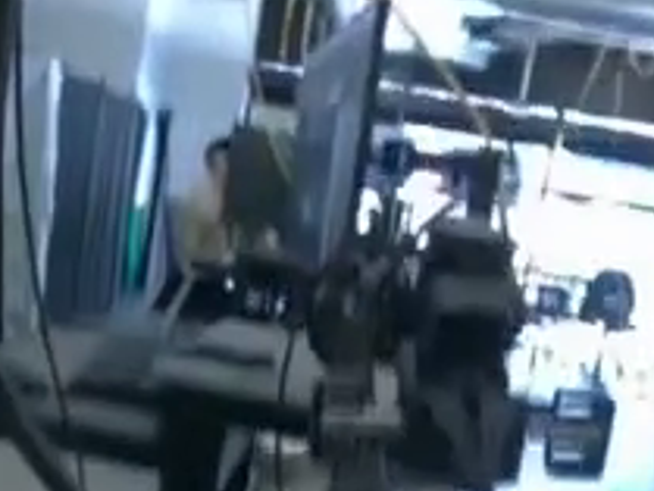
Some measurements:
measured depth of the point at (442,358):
2.1 ft.
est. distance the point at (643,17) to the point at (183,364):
13.9 ft.
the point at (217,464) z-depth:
4.4 ft.
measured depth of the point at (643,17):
16.6 ft.
